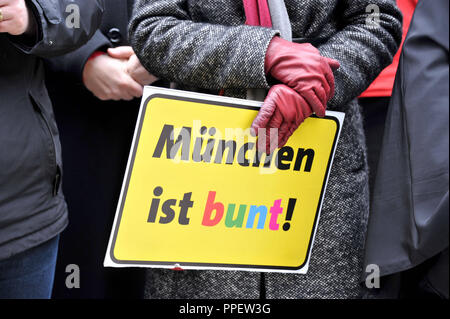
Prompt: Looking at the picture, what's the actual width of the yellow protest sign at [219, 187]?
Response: 40 centimetres

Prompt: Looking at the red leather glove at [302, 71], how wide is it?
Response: 8 centimetres

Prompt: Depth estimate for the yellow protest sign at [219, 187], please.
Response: 160 centimetres

